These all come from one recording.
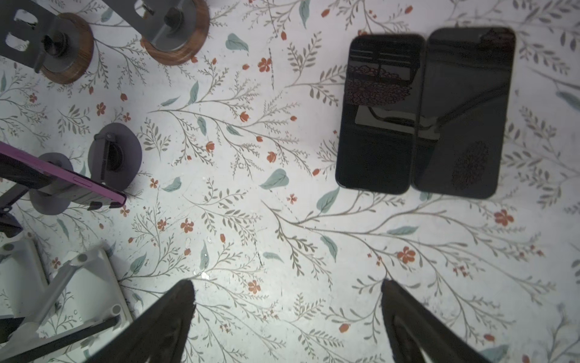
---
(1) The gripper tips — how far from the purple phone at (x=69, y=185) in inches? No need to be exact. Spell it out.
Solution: ten inches
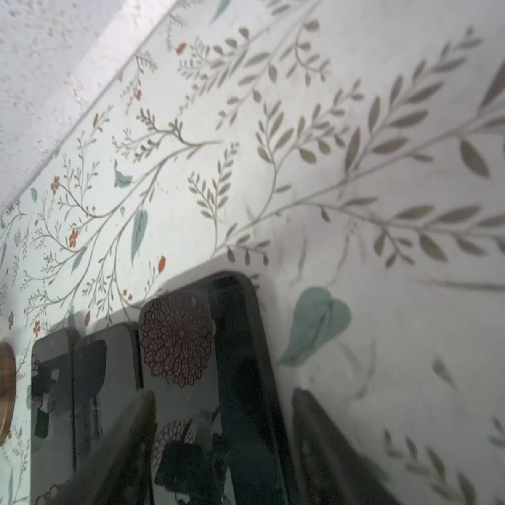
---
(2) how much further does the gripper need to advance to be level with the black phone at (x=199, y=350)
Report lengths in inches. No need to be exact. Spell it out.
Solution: one inch
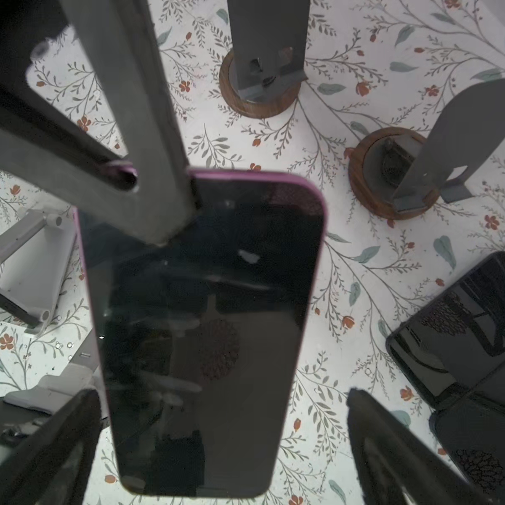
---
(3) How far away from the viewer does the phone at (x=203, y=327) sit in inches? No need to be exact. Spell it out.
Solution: four inches
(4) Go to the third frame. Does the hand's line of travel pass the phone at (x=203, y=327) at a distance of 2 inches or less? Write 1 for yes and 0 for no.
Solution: 1
